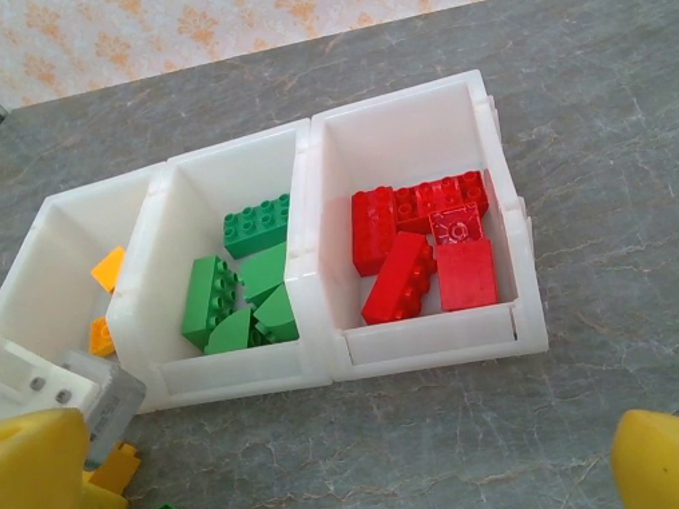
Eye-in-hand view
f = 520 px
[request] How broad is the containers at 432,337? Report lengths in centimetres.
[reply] 12.1
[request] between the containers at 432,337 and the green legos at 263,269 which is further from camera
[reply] green legos
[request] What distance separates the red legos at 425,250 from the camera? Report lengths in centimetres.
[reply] 32.7
